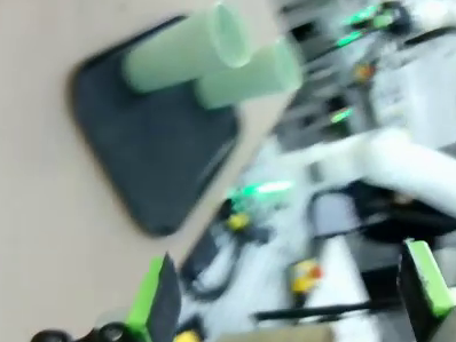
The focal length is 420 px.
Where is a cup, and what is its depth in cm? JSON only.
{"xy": [209, 41], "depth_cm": 49.2}
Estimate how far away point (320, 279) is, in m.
1.153
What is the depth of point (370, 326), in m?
1.477
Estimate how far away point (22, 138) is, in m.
0.400
